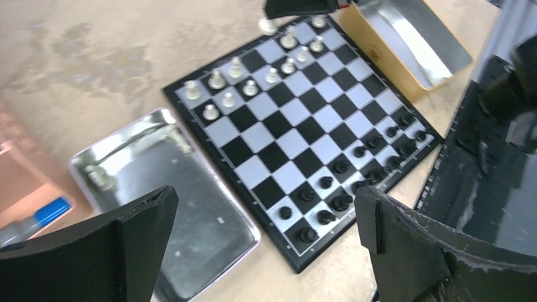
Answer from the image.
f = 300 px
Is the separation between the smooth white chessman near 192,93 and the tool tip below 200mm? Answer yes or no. No.
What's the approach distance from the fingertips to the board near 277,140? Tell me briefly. 182mm more.
